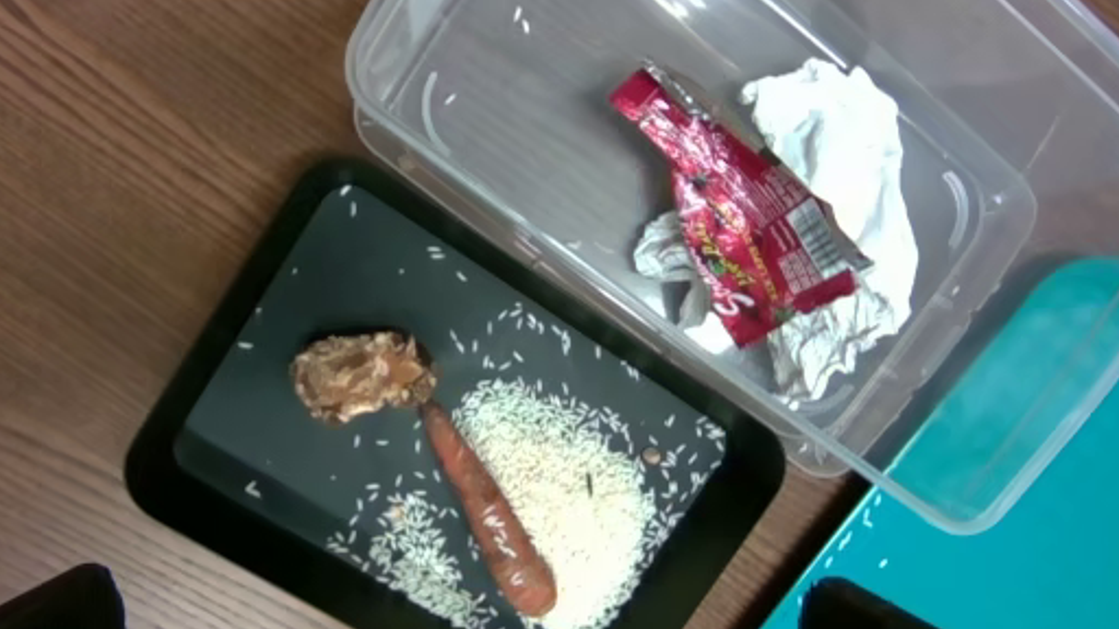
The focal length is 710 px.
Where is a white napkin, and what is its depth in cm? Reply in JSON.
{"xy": [844, 145], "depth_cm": 33.6}
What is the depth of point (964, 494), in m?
0.30
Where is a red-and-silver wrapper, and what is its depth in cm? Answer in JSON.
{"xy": [746, 210], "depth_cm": 32.0}
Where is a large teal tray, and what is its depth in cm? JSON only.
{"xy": [1041, 582], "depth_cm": 41.4}
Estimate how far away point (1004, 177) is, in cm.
36.8
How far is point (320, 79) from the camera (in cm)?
33.3
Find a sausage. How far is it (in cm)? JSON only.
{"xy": [488, 516], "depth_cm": 35.6}
